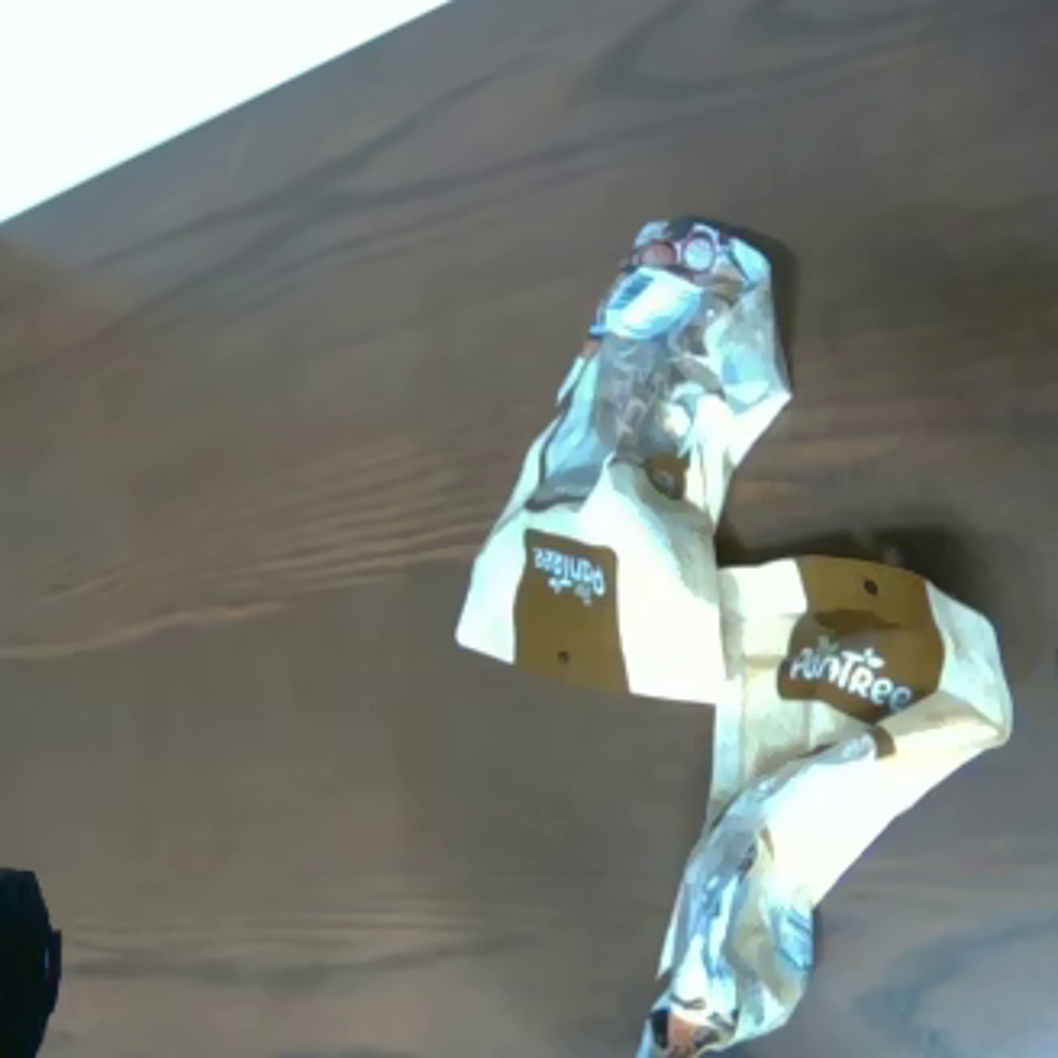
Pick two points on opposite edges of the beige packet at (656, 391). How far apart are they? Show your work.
Physical size ≈ 21.9 cm
Edge pixels: (584, 680), (698, 224)
Apparent size = sqrt((698 - 584)^2 + (680 - 224)^2) = 470 px
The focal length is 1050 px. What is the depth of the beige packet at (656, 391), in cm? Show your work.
Distance = focal length * physical size / apparent size = 1050 * 21.9 / 470 = 48.9 cm
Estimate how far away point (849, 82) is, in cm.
49.4
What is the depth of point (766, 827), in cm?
38.4
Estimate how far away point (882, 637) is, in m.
0.393
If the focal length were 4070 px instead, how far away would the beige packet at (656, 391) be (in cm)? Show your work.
Distance = focal length * physical size / apparent size = 4070 * 21.9 / 470 = 189.6 cm
